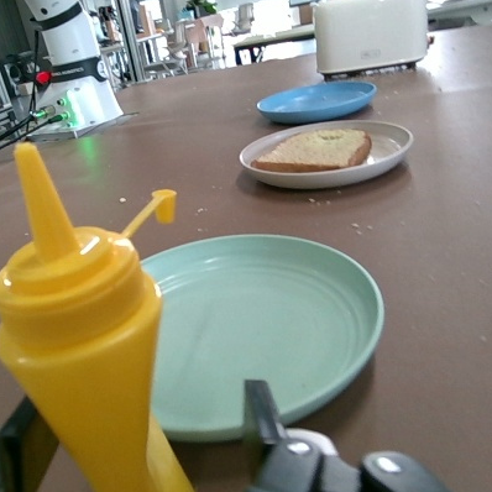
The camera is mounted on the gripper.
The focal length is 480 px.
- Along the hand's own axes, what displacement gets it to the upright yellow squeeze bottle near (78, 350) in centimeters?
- 1.4 cm to the left, 3.9 cm up, 5.3 cm back
